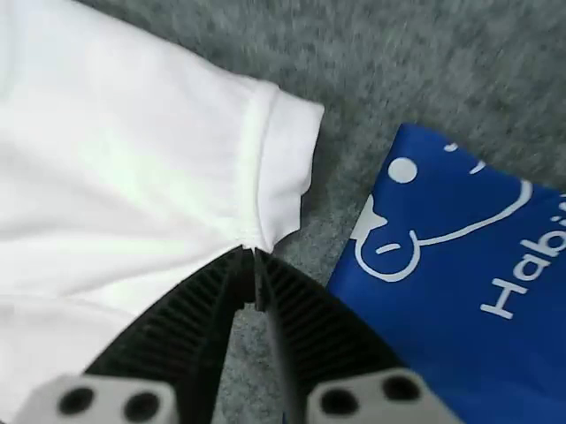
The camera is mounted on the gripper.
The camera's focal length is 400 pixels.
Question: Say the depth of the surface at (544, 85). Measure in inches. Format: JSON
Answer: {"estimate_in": 6.8}

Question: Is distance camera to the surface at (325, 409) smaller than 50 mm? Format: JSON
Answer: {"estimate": false}

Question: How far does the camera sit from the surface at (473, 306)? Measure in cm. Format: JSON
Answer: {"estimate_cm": 18.4}

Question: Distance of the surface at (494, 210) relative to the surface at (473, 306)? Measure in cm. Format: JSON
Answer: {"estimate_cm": 4.6}

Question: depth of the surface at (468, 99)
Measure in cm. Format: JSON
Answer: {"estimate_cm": 17.3}

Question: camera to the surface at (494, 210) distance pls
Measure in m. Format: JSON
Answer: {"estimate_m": 0.170}

